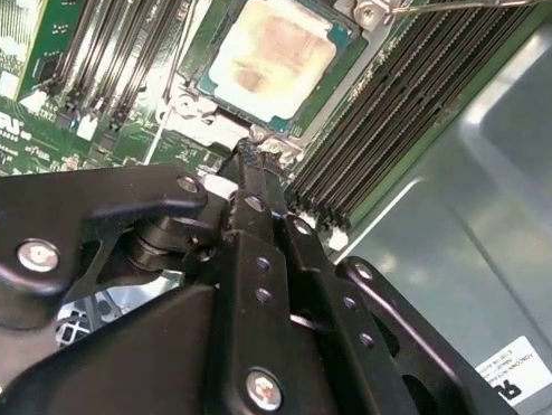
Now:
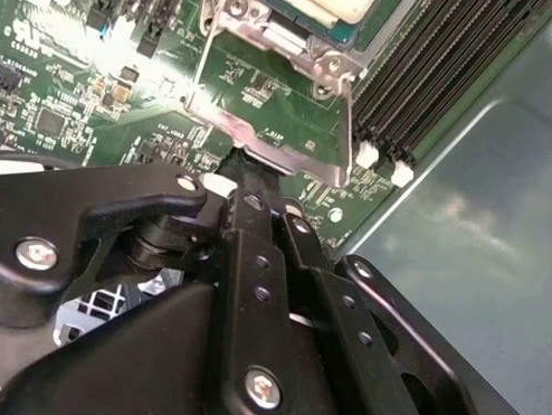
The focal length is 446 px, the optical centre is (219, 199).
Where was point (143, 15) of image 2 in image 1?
[106, 109]
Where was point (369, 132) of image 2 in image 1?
[307, 204]
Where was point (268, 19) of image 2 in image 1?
[214, 113]
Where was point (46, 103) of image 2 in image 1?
hidden
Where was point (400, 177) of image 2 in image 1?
[337, 242]
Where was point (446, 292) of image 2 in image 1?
hidden
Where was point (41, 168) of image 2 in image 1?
hidden
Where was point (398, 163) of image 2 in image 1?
[335, 230]
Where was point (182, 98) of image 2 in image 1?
hidden
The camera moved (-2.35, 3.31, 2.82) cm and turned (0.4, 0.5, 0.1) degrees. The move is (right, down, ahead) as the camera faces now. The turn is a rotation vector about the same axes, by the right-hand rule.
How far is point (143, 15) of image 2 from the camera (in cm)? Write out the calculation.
Same point in image 1: (106, 109)
Lens distortion: small
Corrected for the turn = (106, 109) rotated by (-0.4, -0.5, -0.1) degrees = (102, 112)
Parallax in y = 112 - 15 = 97 px
Pixels from centre = 112 - 199 = -87 px
Depth = (focal length * move down - pixels from centre * move ahead) / parallax = (446 * 3.31 - (-87) * 2.82) / 97 = (1476.26 - (-245.34)) / 97 = 1721.6 / 97 = 17.7 cm
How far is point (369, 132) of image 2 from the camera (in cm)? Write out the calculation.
Same point in image 1: (307, 204)
Lens distortion: small
Corrected for the turn = (307, 204) rotated by (-0.4, -0.5, -0.1) degrees = (303, 207)
Parallax in y = 207 - 132 = 75 px
Pixels from centre = 207 - 199 = 8 px
Depth = (focal length * move down - pixels from centre * move ahead) / parallax = (446 * 3.31 - 8 * 2.82) / 75 = (1476.26 - 22.56) / 75 = 1453.7 / 75 = 19.4 cm
